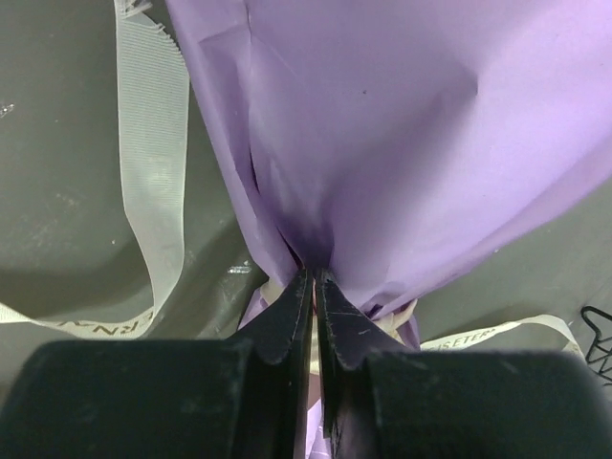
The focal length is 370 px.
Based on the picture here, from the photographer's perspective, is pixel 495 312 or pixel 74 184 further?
pixel 495 312

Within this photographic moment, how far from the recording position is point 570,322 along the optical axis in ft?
1.170

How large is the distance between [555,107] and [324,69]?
3.33 inches

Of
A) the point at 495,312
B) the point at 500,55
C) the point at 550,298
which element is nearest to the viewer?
the point at 500,55

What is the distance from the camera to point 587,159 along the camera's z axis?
0.144 metres

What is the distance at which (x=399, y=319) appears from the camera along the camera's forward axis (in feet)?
0.581

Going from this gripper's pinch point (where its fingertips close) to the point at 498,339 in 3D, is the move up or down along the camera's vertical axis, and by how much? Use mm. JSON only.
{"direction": "down", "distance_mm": 74}

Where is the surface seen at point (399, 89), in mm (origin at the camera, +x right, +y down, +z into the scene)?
(33, -53, 139)

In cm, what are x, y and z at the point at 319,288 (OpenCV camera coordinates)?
(0.3, 1.9, 12.2)

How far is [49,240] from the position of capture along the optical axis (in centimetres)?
14.8

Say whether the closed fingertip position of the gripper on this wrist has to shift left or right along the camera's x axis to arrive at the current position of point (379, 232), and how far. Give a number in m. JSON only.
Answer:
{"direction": "right", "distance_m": 0.025}

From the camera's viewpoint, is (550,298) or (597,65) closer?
(597,65)

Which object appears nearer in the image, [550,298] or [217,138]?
[217,138]

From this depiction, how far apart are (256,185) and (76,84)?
2.85 inches

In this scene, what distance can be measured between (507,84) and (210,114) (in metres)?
0.105

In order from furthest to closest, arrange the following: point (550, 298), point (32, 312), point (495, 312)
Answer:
point (550, 298), point (495, 312), point (32, 312)

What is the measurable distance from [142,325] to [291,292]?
0.103m

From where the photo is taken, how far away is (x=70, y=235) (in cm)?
15.1

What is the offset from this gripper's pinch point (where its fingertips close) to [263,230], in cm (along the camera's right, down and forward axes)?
(-1.9, -1.9, -0.6)

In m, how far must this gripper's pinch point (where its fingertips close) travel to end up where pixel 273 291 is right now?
0.040

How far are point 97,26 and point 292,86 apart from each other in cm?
6.9

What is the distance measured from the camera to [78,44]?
0.126 m

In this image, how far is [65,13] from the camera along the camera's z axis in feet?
0.400

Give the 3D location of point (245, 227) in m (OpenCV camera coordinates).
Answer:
(-0.025, -0.001, 0.145)

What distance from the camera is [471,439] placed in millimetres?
29

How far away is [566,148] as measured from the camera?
0.456 ft

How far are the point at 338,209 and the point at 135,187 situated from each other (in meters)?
0.084
